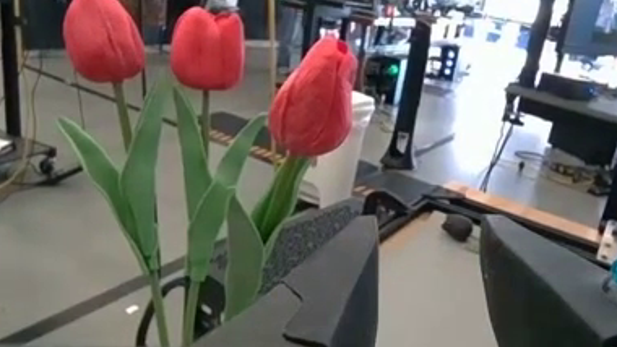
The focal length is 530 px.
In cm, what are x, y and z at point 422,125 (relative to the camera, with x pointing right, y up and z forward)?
(100.0, 41.8, 448.7)

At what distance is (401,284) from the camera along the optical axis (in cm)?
66.6

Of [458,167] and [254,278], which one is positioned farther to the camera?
[458,167]

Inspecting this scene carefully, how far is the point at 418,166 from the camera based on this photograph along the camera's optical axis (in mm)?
3552

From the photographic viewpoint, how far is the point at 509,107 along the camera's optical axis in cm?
139.2

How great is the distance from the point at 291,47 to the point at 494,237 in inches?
194.59

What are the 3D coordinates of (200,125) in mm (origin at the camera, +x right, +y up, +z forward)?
(-61, 28, 312)

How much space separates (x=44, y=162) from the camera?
9.518 ft

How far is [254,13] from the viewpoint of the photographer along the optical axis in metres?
5.085

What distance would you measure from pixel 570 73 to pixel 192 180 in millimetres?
1349

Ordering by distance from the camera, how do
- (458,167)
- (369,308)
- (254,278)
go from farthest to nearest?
(458,167) > (254,278) > (369,308)

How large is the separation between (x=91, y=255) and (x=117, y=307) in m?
0.382

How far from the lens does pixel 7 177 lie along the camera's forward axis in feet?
9.039

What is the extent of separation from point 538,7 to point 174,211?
2.014m

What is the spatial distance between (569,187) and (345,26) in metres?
2.416

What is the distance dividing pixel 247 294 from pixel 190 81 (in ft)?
0.415

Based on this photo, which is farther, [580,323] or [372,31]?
[372,31]

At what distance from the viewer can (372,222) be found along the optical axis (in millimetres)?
101

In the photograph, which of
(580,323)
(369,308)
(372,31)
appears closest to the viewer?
(580,323)

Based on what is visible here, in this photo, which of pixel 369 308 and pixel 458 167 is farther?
pixel 458 167

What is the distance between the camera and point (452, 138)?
4276 mm

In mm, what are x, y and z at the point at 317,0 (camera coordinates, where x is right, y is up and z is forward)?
(84, 1477, 4476)

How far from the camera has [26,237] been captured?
235.5 centimetres
